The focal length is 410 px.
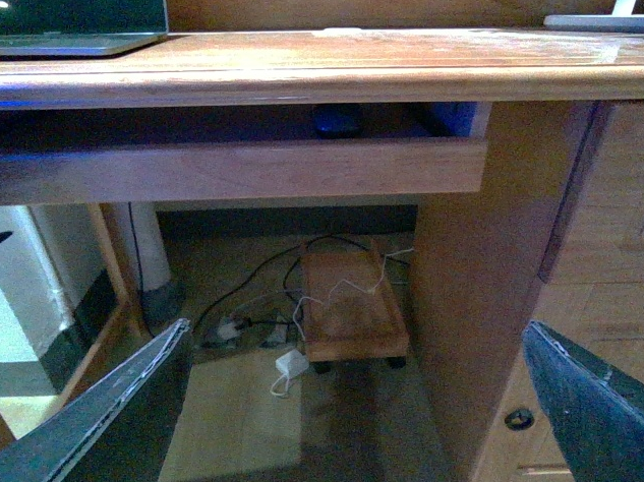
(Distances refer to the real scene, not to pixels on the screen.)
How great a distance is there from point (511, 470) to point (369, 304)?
0.459m

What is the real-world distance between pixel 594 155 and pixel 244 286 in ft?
3.127

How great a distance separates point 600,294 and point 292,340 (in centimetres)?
70.2

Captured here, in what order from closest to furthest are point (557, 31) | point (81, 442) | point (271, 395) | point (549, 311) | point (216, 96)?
point (81, 442) < point (216, 96) < point (549, 311) < point (557, 31) < point (271, 395)

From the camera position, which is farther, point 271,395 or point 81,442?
point 271,395

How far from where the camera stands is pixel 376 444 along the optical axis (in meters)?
0.821

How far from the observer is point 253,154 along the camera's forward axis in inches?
13.36

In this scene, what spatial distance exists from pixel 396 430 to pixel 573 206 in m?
0.624

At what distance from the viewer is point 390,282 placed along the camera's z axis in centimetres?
111.8

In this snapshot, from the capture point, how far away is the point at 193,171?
34.6cm

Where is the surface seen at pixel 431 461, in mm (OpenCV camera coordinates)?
(216, 434, 787)

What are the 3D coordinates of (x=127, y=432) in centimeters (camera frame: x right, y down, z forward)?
(-3.5, 3.5, 7.3)

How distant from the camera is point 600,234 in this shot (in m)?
0.413

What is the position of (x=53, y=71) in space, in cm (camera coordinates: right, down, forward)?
(-22.8, -14.4, 34.2)

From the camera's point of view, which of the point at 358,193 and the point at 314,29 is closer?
the point at 358,193

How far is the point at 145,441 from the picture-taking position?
0.258 feet

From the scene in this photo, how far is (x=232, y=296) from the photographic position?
1135mm

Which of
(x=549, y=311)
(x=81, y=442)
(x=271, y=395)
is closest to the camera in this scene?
(x=81, y=442)

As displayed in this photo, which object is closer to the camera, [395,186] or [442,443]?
[395,186]

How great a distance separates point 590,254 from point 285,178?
333 millimetres

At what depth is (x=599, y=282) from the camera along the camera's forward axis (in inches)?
17.61

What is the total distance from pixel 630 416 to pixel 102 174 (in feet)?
1.239

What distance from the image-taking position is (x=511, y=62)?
1.152 feet
